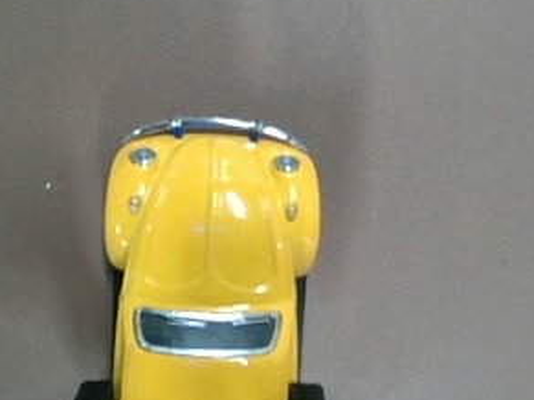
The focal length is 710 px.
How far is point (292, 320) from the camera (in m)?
0.145
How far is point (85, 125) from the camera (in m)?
0.168
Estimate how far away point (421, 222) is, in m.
0.175
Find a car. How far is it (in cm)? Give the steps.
Position in the image: (213, 199)
Edges: (114, 349), (300, 349)
Apparent span = 300 - 114 = 186 px
True span ~ 3.8 cm
Distance = focal length * true span / apparent span = 710 * 3.8 / 186 = 14.5 cm
